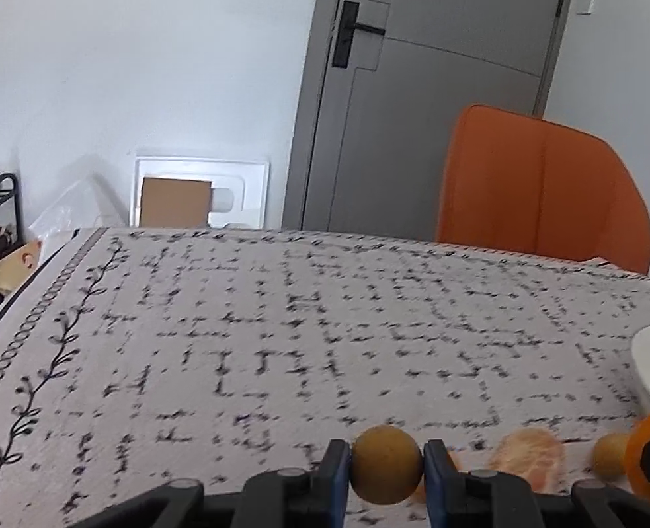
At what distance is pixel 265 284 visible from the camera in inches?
15.00

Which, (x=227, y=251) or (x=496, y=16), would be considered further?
(x=496, y=16)

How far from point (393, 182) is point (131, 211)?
913 millimetres

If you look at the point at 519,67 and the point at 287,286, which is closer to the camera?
the point at 287,286

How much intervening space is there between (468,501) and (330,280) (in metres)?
0.314

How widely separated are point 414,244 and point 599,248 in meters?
0.512

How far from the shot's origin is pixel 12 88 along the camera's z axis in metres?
1.408

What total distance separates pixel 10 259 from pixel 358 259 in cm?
148.8

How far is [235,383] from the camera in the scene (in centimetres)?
26.1

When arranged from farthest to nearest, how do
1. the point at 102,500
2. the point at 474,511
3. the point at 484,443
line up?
1. the point at 484,443
2. the point at 102,500
3. the point at 474,511

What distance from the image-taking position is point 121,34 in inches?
55.74

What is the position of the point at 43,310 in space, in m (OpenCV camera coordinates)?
(-0.201, 0.026, 0.308)

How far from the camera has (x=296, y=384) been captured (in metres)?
0.266

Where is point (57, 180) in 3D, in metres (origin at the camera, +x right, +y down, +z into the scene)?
(-0.961, -0.327, 1.568)

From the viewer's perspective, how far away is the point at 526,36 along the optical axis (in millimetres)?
1550

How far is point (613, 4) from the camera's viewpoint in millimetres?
1251

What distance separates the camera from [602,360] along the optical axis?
1.097 ft

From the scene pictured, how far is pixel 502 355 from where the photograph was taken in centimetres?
32.0

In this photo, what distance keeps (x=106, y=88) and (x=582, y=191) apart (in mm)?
1459

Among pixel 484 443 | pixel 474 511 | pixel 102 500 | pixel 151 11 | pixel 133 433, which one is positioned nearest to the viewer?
pixel 474 511

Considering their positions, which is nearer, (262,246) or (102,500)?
(102,500)

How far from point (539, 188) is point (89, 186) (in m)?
1.292

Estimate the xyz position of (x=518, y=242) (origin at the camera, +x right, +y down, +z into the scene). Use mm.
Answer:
(324, -42, 786)
